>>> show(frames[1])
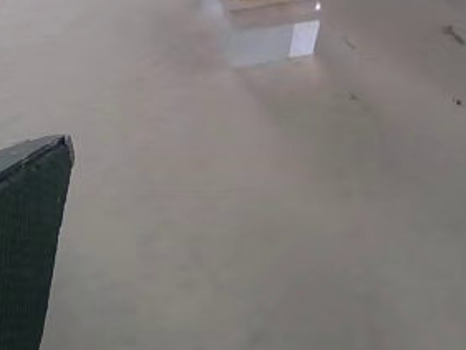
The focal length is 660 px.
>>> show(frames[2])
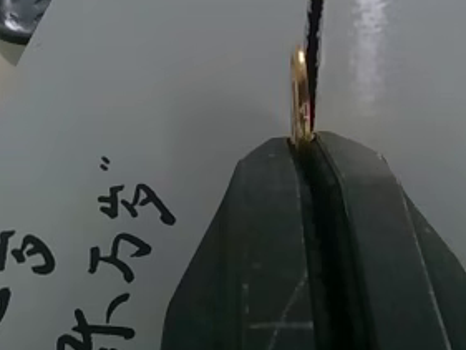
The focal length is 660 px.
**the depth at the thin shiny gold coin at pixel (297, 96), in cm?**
10.1

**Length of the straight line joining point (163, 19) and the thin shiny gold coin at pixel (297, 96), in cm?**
5.2

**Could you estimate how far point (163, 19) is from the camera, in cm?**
14.2

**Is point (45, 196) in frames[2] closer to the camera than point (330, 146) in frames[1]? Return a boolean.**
True

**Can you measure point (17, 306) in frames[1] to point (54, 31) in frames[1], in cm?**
14.2

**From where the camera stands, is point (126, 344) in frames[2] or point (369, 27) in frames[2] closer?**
point (126, 344) in frames[2]

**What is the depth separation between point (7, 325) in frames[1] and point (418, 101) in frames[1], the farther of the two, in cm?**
12.0

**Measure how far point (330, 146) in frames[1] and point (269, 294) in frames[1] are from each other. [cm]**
5.0

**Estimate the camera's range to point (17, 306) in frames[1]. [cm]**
8.0

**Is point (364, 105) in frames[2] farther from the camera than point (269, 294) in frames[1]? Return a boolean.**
False

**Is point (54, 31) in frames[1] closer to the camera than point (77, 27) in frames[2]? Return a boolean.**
False

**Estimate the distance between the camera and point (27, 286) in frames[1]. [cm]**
8.3

